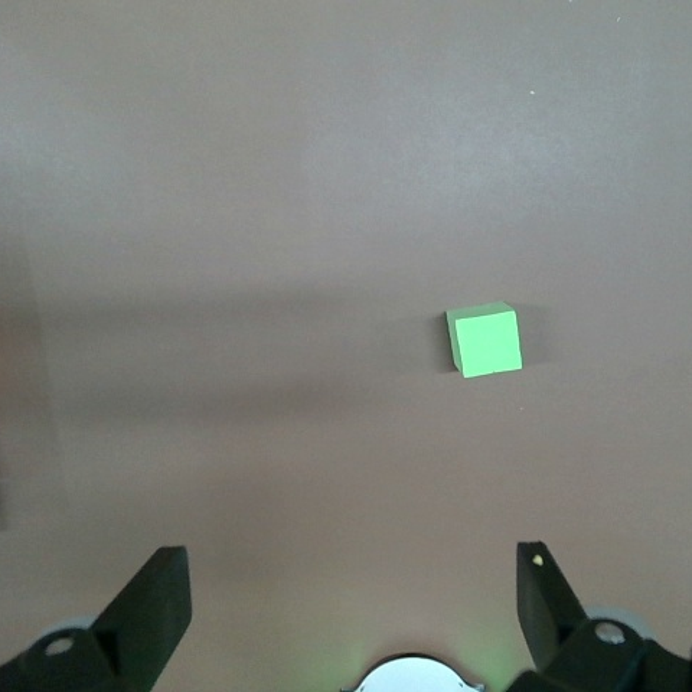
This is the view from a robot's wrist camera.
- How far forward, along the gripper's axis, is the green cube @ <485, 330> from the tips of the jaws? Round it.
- Approx. 38 cm.
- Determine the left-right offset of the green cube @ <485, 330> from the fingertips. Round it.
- 10 cm to the right.
